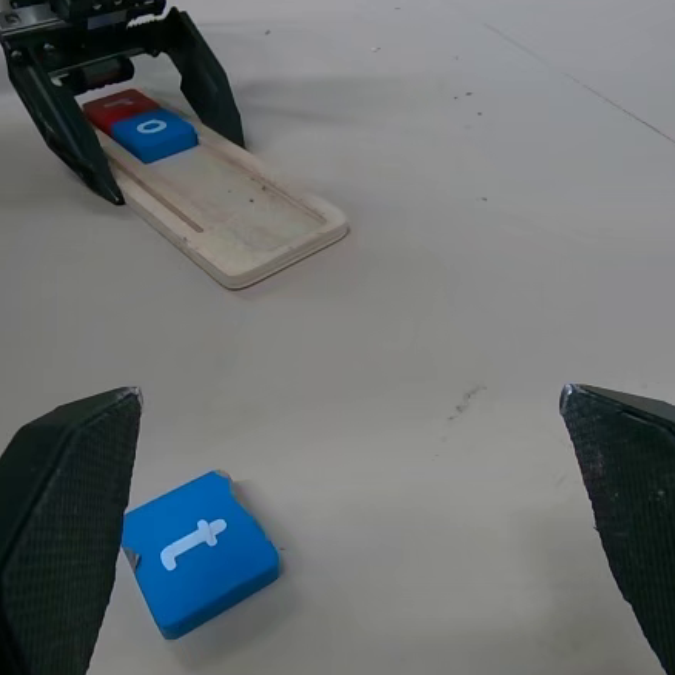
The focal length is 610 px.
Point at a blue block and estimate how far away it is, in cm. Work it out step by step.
Pixel: (204, 552)
Endpoints: (139, 581), (256, 523)
Apparent size = √((256 − 139)² + (581 − 523)²) = 131 px
True size ≈ 2.8 cm
Distance = focal length × true size / apparent size = 610 × 2.8 / 131 = 13.0 cm
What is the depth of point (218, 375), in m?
0.188
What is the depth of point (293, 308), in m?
0.210
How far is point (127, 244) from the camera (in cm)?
23.5
